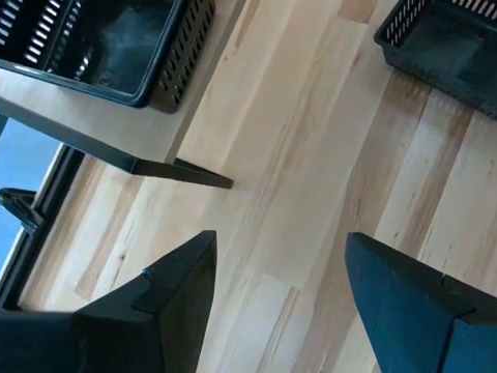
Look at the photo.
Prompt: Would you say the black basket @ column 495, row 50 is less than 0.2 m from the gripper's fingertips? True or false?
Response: false

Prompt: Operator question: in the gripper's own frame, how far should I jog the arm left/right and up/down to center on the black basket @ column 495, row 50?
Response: 0.231 m to the right; 0.073 m up

